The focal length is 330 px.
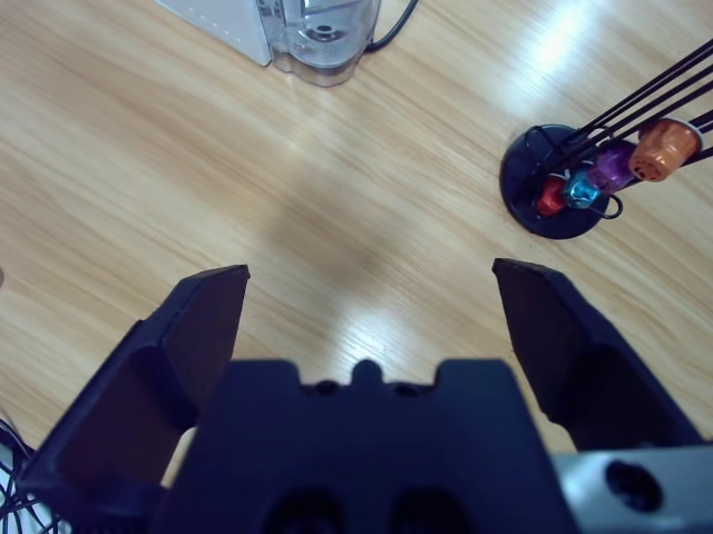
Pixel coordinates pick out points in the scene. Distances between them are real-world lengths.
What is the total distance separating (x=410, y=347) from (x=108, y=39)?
38.5 cm

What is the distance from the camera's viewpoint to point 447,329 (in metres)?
0.307

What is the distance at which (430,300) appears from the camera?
306 mm

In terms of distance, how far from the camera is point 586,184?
0.246 m

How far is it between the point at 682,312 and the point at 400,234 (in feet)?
1.003

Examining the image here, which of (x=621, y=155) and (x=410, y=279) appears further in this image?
(x=410, y=279)

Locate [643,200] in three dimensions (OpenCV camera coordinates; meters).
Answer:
(0.285, -0.084, 0.335)

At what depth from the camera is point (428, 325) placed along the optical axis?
1.000 ft

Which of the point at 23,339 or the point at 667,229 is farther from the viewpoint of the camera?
the point at 667,229

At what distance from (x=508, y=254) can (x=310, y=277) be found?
7.42 inches

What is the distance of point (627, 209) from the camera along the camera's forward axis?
1.091 ft

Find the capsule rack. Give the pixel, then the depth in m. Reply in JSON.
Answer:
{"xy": [524, 178], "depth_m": 0.307}

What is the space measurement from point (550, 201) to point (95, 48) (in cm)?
41.8

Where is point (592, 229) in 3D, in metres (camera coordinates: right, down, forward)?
(0.225, -0.053, 0.327)

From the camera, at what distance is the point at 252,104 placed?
0.294m

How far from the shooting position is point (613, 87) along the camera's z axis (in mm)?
336

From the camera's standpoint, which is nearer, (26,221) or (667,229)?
(26,221)

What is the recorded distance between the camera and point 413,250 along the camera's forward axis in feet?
1.004
